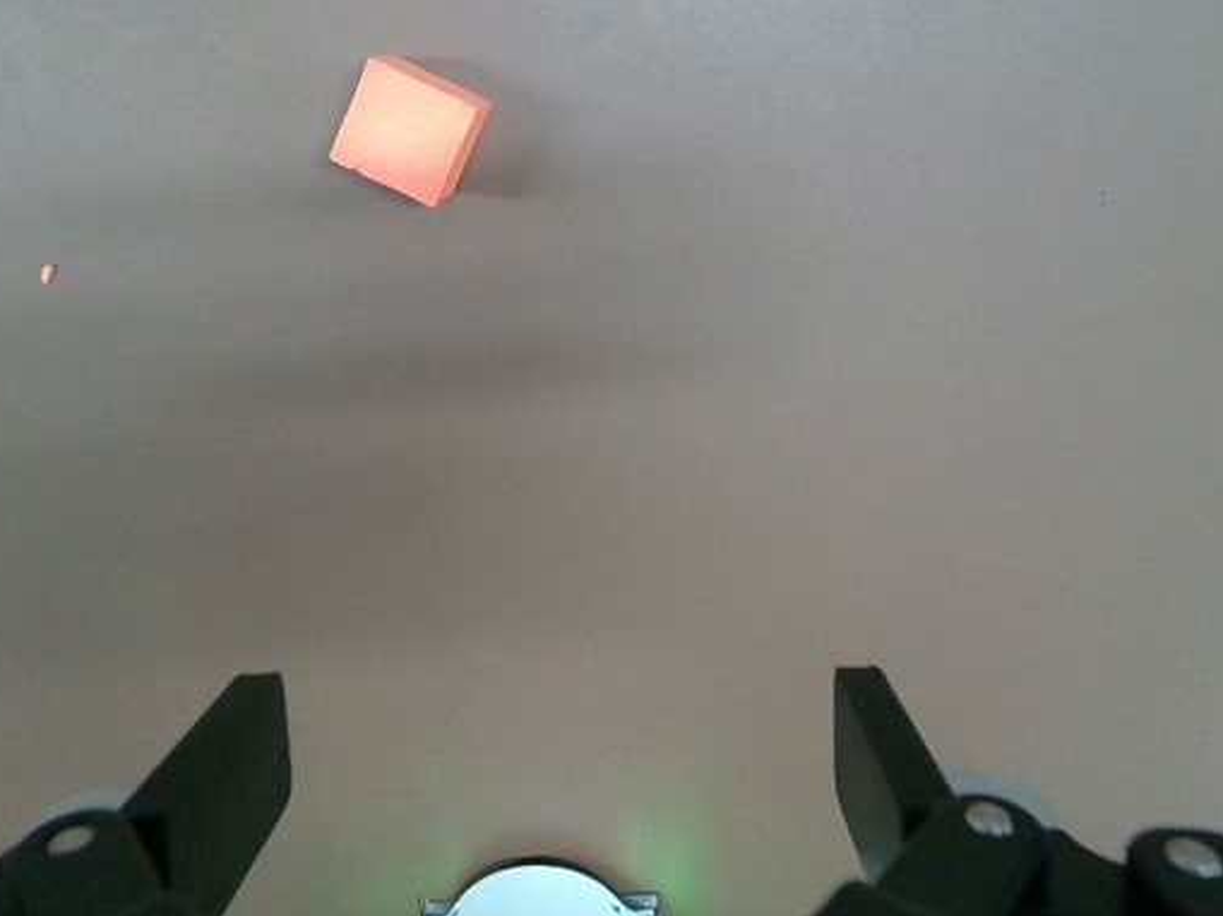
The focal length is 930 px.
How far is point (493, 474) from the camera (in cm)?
62.4
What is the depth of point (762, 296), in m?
0.586
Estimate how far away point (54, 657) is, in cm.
67.0
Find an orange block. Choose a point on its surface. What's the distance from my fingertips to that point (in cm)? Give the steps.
Where the fingertips would meet: at (562, 683), depth ≈ 16.4 cm
Orange block: at (412, 123), depth ≈ 48.9 cm
Ahead = object depth - fingertip depth = 48.9 - 16.4 = 32.5 cm
Right of the fingertips ≈ -10.1 cm
Down from the fingertips ≈ -17.6 cm
Straight-line distance = √(ahead² + right² + down²) = √(32.5² + (-10.1)² + (-17.6)²) = 38.3 cm
